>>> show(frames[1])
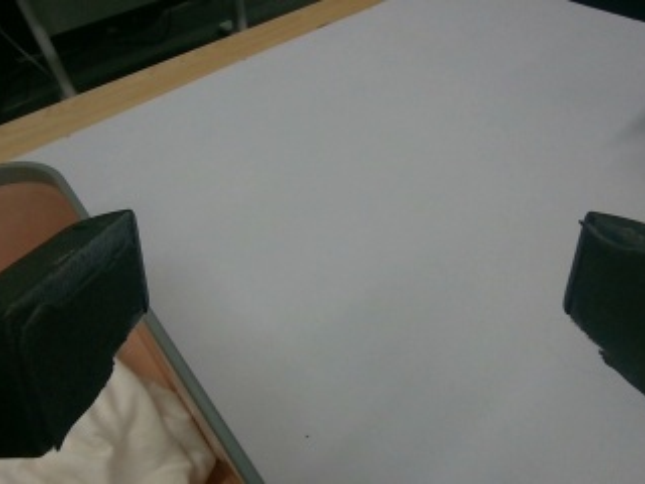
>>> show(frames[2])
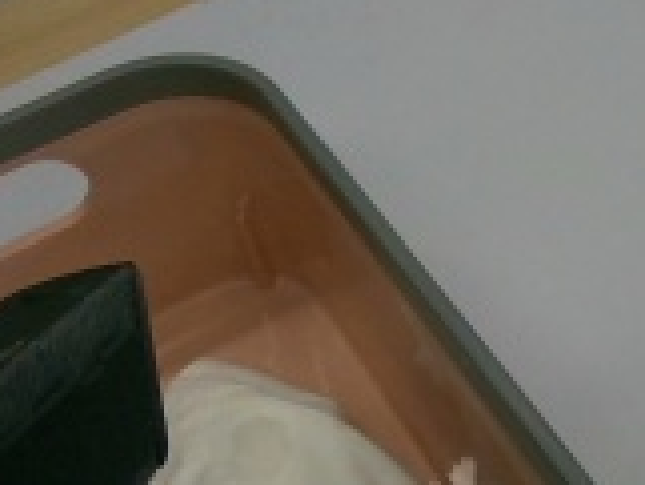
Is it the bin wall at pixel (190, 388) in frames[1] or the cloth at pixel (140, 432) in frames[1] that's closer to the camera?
bin wall
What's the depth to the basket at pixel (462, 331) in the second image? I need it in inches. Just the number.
7.0
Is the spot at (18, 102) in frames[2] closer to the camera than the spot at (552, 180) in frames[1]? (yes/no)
No.
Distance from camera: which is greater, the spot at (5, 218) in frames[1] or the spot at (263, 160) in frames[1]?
spot at (263, 160) in frames[1]
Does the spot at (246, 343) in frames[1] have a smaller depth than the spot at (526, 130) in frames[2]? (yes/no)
Yes.
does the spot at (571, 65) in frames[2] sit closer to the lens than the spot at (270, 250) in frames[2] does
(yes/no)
No.
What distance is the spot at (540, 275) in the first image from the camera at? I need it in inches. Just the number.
11.6
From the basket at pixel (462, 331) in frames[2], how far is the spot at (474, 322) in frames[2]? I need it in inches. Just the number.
4.5
